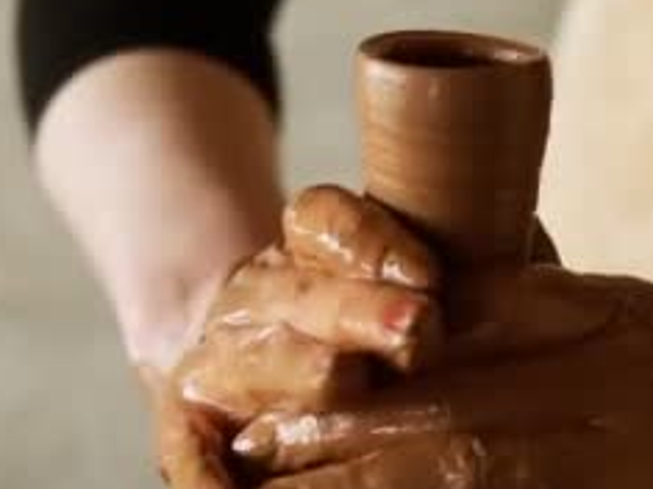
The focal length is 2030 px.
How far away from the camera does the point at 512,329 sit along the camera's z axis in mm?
735

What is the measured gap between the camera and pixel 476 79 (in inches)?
28.1

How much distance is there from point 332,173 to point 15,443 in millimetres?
511

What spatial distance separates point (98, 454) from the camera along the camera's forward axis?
2.41 m

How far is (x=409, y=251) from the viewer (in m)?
0.72

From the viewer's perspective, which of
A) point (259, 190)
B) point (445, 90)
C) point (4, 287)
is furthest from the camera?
point (4, 287)

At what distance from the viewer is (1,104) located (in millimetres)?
2298

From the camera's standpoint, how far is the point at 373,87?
0.73m

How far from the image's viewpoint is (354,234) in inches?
28.7

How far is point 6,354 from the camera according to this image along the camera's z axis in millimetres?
2402

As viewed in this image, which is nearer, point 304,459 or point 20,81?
point 304,459

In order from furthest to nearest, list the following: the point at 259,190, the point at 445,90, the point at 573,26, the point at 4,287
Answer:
the point at 4,287, the point at 573,26, the point at 259,190, the point at 445,90

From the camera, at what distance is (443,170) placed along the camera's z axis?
730 mm

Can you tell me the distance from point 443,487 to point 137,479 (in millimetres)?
1720

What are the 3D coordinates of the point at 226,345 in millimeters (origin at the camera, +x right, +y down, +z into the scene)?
(-37, 38, 764)

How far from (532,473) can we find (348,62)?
4.90 feet

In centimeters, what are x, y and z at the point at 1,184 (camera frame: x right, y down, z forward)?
(-37, -7, 232)

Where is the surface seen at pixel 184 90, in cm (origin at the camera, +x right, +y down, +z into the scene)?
(-9, -9, 125)

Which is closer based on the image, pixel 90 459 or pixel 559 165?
pixel 559 165

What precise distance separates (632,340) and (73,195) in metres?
0.57

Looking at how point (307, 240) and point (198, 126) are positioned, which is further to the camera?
point (198, 126)

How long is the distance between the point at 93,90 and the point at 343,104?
0.98 metres

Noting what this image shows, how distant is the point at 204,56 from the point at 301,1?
0.91 metres
